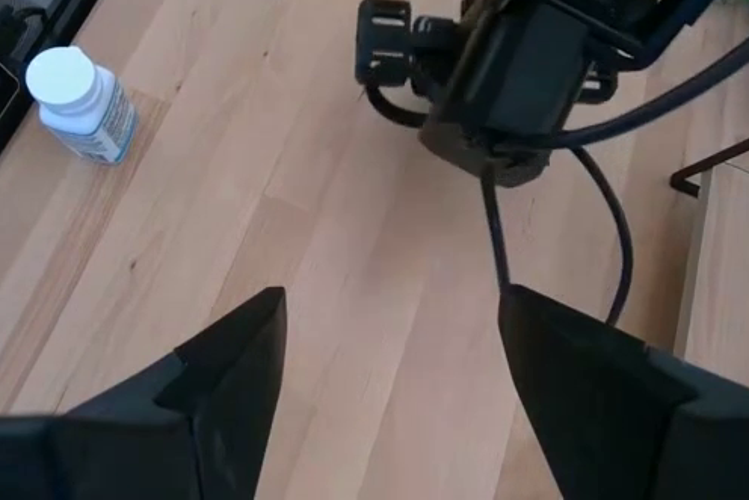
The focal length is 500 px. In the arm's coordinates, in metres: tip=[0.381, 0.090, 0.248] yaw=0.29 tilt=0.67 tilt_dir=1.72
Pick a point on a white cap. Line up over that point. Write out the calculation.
White cap: pixel (59, 76)
Going straight down, the gripper lands at: (327, 361)
Offset right in the image ~ -0.173 m
Offset up in the image ~ 0.162 m
Image right, in the arm's axes = (cos(yaw), sin(yaw)) = (cos(0.29), sin(0.29)) = (0.958, 0.286)
Image up, in the arm's axes = (-sin(yaw), cos(yaw)) = (-0.286, 0.958)
Move = offset right * image right + offset up * image up = -0.173 * (0.958, 0.286) + 0.162 * (-0.286, 0.958) = (-0.212, 0.106) m
Target = tip + move = (0.381, 0.090) + (-0.212, 0.106) = (0.169, 0.196) m
Length of the move = sqrt((-0.212)**2 + 0.106**2) = 0.237 m
Lined up before moving (within 0.02 m)? 0.237 >= 0.02, so no
